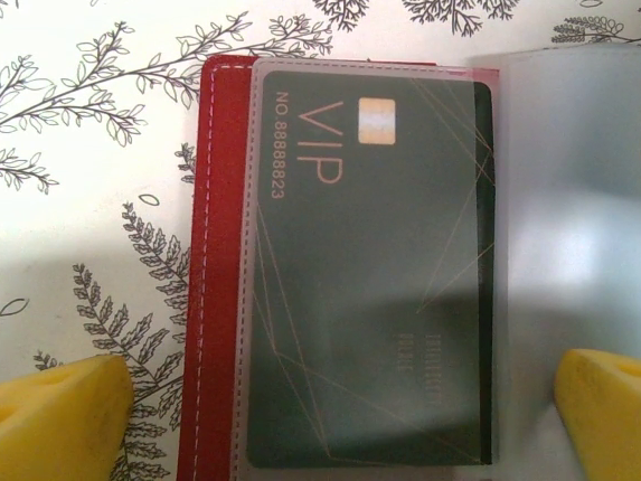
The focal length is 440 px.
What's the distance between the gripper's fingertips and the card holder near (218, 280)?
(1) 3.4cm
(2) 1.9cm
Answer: (1)
